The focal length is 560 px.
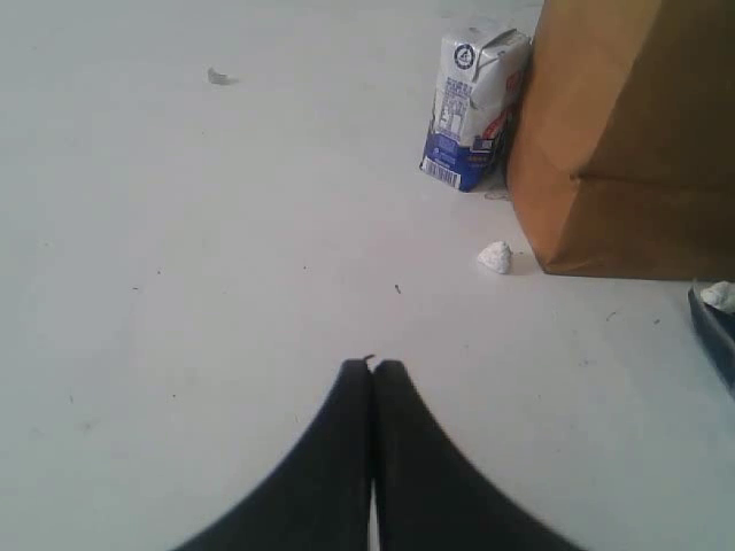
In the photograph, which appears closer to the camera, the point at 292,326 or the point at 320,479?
the point at 320,479

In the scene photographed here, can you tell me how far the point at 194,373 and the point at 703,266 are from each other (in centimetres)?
30.1

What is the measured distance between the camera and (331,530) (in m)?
0.062

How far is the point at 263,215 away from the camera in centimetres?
36.4

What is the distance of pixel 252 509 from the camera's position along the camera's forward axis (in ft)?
0.220

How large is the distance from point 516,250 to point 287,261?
14.4cm

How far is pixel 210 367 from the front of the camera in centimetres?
27.4

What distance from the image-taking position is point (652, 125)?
0.269 metres

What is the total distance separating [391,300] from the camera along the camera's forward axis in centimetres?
31.8

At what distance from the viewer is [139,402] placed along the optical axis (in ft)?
0.845

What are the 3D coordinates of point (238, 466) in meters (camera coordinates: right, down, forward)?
(-0.054, 0.091, 0.239)

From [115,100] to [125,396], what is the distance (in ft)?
0.929

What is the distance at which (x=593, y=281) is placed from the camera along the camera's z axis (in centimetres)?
34.5

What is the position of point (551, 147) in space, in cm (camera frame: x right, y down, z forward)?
(9.7, -5.4, 29.8)

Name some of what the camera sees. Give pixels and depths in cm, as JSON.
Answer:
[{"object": "blue-and-white carton", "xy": [477, 109], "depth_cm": 36.1}]

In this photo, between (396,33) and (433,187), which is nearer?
(433,187)

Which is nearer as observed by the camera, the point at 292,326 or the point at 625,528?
the point at 625,528

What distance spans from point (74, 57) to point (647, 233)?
477 mm
